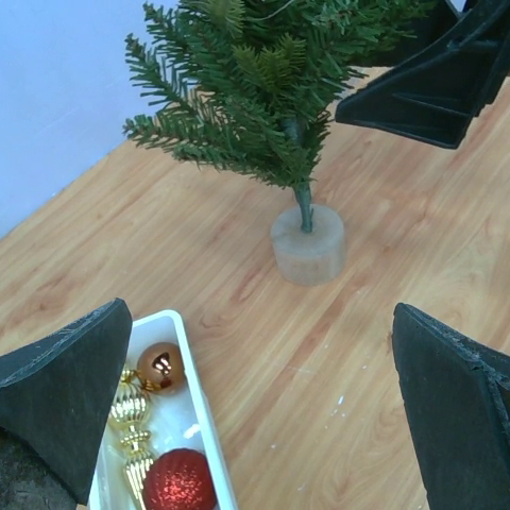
[request] To reach the red glitter bauble, what x, y, z offset in cm should be added to the fingertip position? Axes are the camera's: x right, y down, z forward.
[reply] -6.0, 14.8, 18.0
[request] In cm, how far is the shiny gold ball from the fingertips along x, y and z, given camera axes x right, y down, z forward? Positive values mean it lies in that axis's positive direction from the fingertips.
[reply] -9.0, 7.7, 25.6
